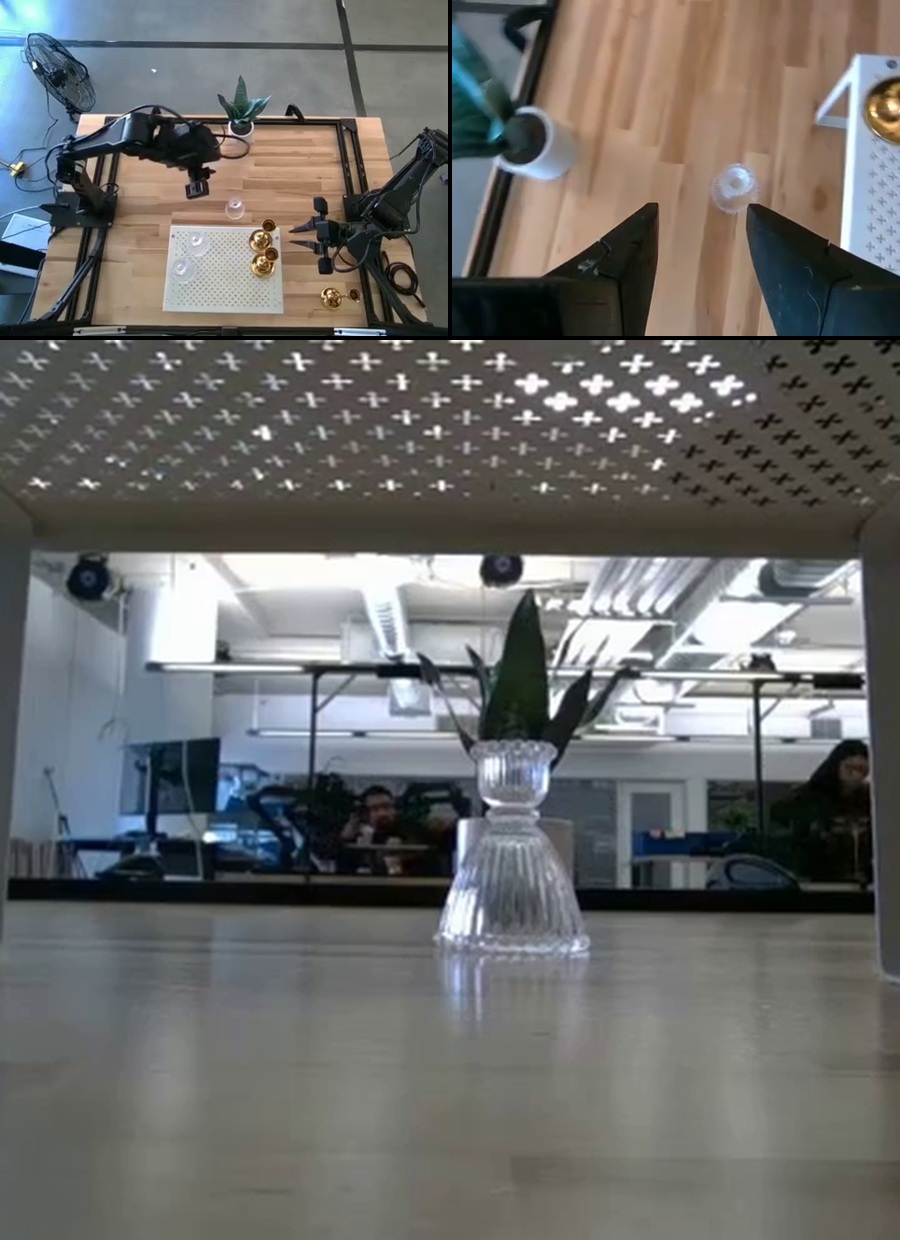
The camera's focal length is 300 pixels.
required lateral move for the holder at (x=733, y=187): right
camera range to the holder at (x=733, y=187): 35.2 centimeters
